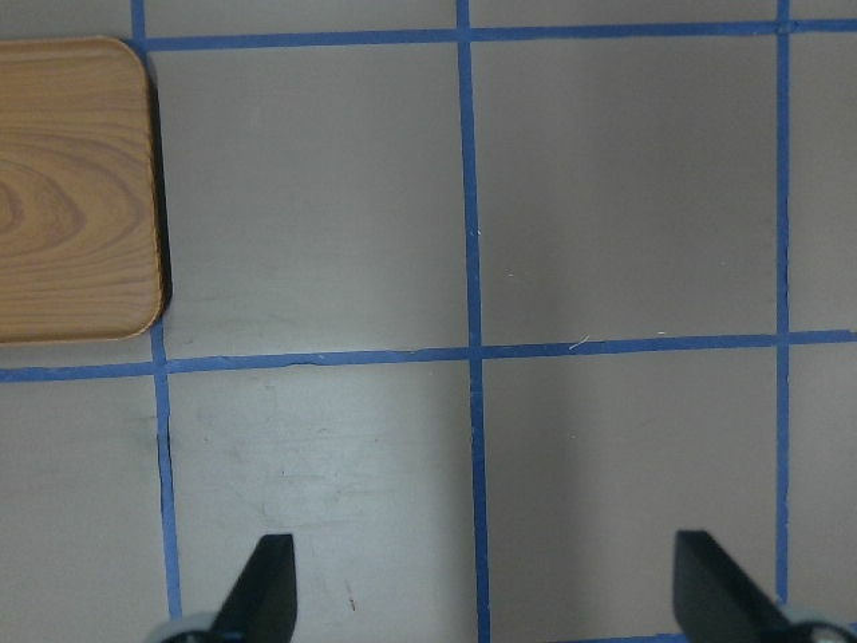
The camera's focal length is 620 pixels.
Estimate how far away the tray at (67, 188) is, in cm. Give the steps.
Actual span ≈ 22.3 cm
Opposite edges: (85, 38), (85, 339)
Span in pixels = 339 − 38 = 301 px
Depth = focal length × actual span ÷ span in pixels = 620 × 22.3 ÷ 301 = 45.9 cm
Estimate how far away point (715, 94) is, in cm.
47.2
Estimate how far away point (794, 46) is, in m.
0.471
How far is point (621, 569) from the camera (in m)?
0.492
